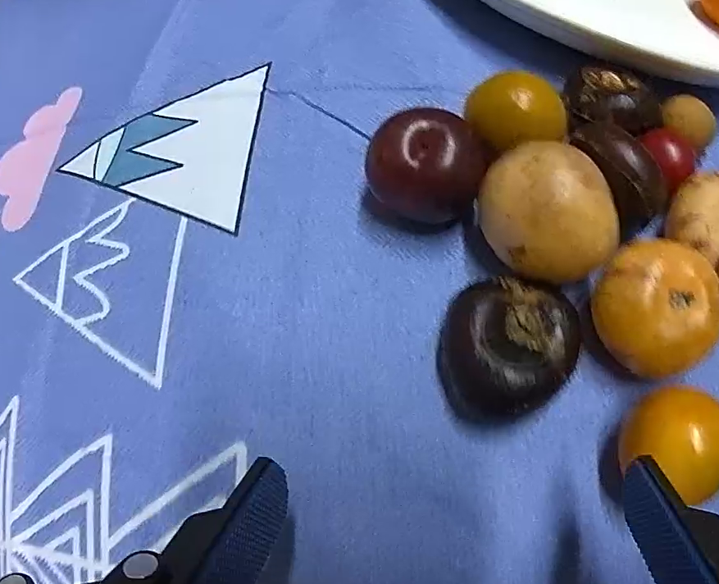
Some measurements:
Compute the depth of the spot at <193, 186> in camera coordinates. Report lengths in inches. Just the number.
7.7
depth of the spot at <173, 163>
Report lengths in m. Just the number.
0.201
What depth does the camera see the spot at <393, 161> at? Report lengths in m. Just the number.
0.154
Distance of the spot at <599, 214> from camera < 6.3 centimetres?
no
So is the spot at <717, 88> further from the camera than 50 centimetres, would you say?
no
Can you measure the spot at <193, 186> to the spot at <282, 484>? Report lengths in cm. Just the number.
12.7
